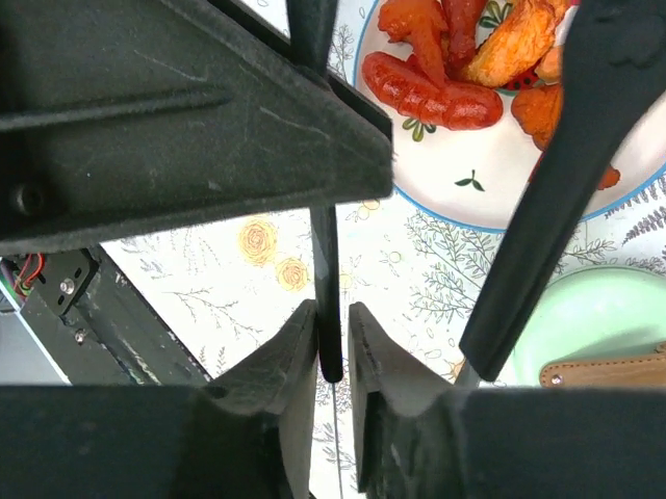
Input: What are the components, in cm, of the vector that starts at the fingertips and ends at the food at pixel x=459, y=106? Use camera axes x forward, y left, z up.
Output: (11.6, -7.4, 10.6)
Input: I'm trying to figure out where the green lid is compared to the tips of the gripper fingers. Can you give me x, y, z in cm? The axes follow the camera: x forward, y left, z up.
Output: (9.8, -15.3, -1.3)
